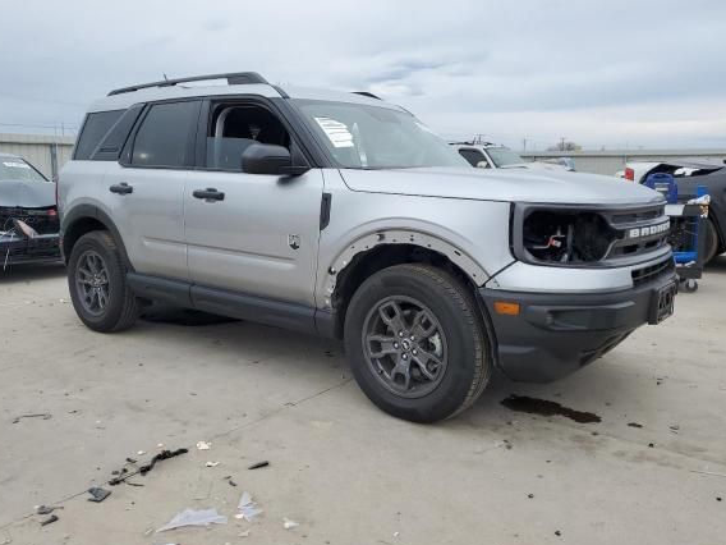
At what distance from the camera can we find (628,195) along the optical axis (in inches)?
141

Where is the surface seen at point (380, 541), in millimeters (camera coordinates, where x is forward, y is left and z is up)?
(2595, -67, -1045)

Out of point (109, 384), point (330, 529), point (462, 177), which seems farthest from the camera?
point (109, 384)

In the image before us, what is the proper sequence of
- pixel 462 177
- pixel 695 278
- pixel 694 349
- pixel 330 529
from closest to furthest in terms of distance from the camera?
pixel 330 529 < pixel 462 177 < pixel 694 349 < pixel 695 278

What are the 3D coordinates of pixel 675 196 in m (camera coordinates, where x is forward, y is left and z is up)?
(7.81, -3.61, 0.88)

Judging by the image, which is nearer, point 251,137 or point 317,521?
point 317,521

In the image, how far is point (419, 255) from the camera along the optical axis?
3.78 metres

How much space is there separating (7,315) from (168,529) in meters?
4.58

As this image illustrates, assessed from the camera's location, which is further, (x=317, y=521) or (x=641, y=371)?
(x=641, y=371)

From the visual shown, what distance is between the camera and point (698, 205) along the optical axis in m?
7.43

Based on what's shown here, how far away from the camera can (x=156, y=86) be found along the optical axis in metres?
5.36

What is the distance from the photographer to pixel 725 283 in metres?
8.18

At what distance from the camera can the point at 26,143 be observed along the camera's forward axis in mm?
16532

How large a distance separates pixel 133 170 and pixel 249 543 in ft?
11.1

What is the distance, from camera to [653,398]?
413 cm

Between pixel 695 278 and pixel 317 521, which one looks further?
pixel 695 278

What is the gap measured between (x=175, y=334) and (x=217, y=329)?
0.36 metres

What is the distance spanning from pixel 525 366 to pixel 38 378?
3206 mm

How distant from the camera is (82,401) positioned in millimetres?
4041

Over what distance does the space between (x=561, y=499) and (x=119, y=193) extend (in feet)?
12.6

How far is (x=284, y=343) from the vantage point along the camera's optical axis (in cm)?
532

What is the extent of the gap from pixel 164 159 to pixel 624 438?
357 cm

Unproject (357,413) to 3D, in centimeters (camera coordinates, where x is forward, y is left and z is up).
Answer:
(387, 3, -82)
